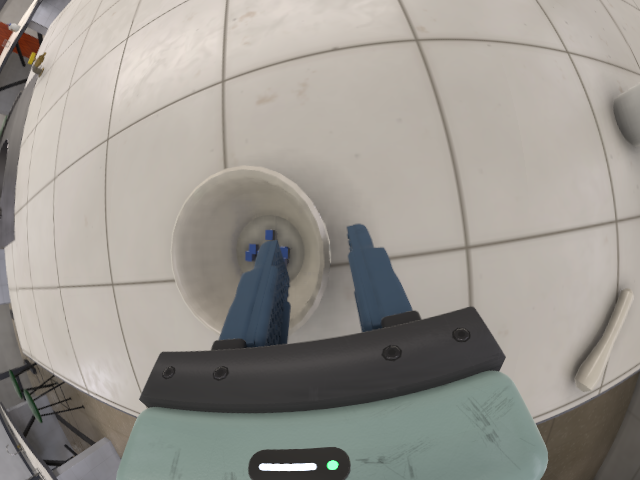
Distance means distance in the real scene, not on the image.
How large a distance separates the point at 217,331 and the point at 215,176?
10.7 centimetres

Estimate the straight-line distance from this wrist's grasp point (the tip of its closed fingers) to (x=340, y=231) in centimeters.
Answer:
6.6

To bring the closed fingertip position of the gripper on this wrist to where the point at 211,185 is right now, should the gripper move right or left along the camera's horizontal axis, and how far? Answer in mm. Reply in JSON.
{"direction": "left", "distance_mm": 73}

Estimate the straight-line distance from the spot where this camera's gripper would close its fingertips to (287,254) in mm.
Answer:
61

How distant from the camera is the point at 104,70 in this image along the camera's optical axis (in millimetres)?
282

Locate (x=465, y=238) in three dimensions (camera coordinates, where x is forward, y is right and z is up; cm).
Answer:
(19.5, 11.8, 0.1)

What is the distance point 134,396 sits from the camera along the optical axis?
0.28m

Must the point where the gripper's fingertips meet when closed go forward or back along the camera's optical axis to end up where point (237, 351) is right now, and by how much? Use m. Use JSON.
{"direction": "back", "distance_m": 0.087}

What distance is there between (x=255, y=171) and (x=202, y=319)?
0.11 metres

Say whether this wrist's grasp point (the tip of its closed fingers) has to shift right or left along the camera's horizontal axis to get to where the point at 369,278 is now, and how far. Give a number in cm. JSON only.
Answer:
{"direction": "right", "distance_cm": 2.1}

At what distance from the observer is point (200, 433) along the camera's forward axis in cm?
4.4

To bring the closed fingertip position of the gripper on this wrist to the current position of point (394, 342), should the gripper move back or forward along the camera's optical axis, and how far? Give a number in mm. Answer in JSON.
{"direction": "back", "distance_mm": 94}

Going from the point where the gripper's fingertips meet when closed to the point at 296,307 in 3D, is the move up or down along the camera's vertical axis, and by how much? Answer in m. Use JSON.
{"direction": "down", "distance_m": 0.041}

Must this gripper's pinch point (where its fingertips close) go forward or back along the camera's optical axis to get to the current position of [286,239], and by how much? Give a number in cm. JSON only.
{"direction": "forward", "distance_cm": 6.4}

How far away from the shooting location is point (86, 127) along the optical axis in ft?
0.94

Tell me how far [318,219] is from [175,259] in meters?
0.11

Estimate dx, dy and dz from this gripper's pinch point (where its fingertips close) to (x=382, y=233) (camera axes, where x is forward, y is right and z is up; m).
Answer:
(0.055, 0.051, 0.013)

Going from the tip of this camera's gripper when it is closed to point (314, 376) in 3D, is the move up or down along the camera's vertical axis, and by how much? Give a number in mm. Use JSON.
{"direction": "down", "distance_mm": 23}

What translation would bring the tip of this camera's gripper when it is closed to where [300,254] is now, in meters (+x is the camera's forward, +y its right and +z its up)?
(0.062, -0.014, -0.004)

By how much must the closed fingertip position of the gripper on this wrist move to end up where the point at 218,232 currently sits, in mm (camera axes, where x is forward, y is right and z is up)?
(58, -83, 14)
